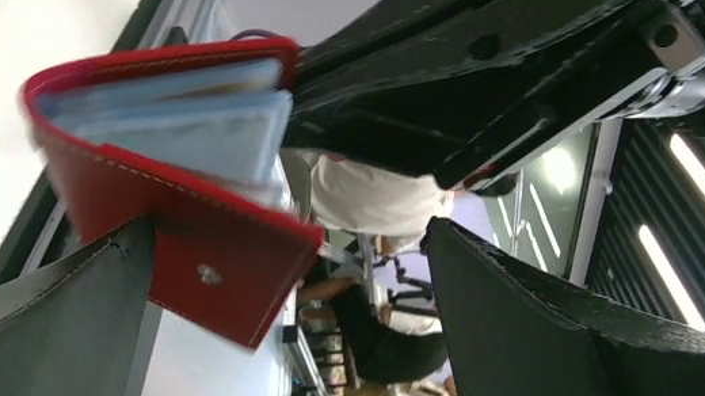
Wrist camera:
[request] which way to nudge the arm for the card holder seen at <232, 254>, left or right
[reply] left
